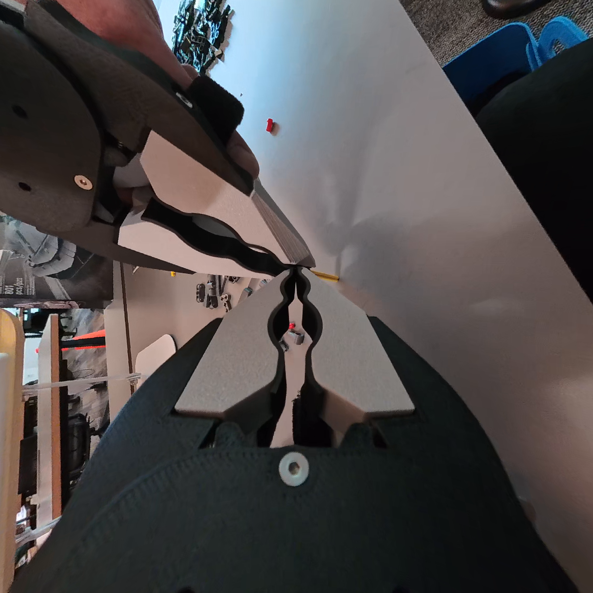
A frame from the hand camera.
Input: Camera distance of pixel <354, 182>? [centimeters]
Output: I'd say 18.0 centimeters.
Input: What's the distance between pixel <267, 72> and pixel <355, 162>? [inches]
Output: Around 6.3 inches, point to point.
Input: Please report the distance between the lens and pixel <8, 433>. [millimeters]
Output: 243 millimeters.
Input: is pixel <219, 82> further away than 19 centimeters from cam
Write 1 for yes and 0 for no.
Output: 1
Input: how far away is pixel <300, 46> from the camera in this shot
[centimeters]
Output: Looks like 21.9 centimeters.
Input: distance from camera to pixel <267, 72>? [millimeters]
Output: 247 millimeters, roughly.
